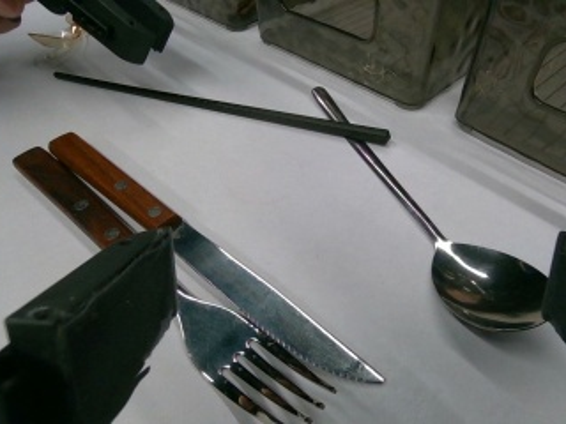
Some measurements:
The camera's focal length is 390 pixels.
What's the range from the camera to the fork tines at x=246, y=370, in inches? approx. 5.2 in
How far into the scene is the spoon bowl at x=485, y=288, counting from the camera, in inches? approx. 5.2 in
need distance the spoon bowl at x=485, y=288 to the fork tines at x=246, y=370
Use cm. approx. 8.9 cm
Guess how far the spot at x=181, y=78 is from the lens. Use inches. approx. 10.8 in
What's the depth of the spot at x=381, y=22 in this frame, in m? approx. 0.205 m
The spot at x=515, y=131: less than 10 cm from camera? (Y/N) N
